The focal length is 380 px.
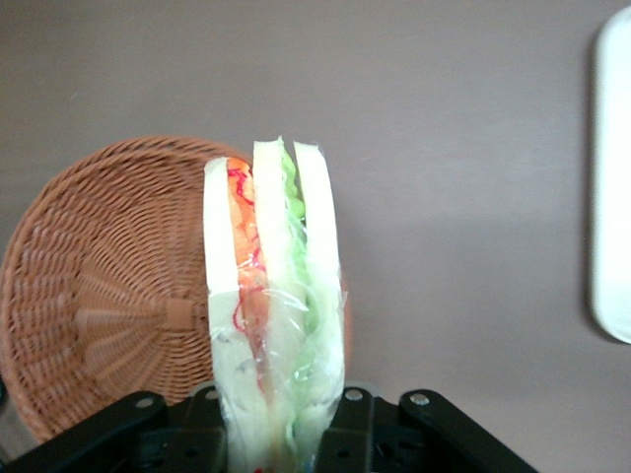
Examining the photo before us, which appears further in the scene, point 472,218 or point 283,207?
point 472,218

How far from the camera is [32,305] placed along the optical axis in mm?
325

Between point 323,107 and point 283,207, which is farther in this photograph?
point 323,107

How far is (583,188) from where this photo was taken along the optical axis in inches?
12.27

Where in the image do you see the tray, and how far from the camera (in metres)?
(613, 197), 0.307 metres

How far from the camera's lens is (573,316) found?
31.4 centimetres

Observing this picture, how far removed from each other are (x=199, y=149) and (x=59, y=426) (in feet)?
0.85

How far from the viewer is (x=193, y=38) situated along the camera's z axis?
1.144ft

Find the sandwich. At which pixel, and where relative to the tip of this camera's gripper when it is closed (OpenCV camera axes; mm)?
(274, 306), offset (-1, -32, -44)

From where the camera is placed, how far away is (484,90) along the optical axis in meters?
0.32

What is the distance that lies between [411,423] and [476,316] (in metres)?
0.24

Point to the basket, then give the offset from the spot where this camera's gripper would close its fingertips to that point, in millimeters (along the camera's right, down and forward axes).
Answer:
(108, 296), offset (-178, -3, 182)

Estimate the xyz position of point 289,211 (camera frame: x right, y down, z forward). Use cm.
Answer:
(-1.0, -1.1, 13.6)

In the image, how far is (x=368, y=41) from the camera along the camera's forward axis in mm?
330

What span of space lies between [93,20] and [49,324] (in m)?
0.28

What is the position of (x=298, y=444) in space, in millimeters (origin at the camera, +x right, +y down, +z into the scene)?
(-6, 58, 109)

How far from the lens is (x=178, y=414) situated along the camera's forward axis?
10.8 centimetres

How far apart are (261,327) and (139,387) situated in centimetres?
28.6

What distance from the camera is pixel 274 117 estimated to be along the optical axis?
34.1 centimetres
